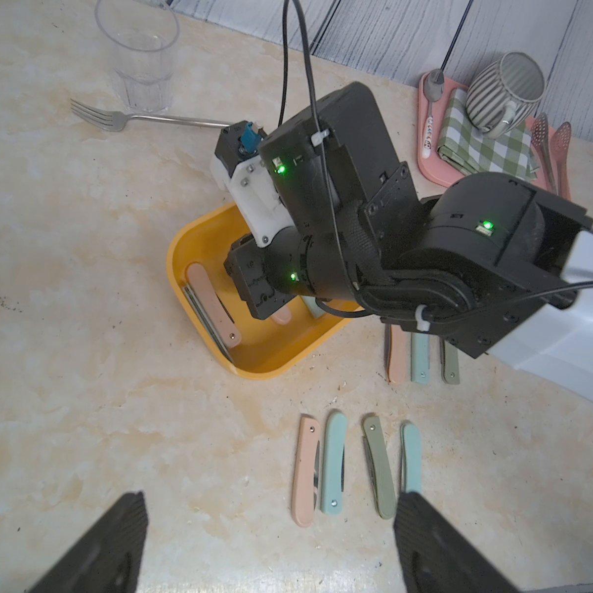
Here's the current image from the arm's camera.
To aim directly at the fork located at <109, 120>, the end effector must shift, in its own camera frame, up.
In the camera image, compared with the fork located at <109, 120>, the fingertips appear lower.
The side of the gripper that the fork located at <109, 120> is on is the left.
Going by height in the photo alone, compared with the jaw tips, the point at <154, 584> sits lower.
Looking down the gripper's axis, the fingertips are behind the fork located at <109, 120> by 0.39 m.
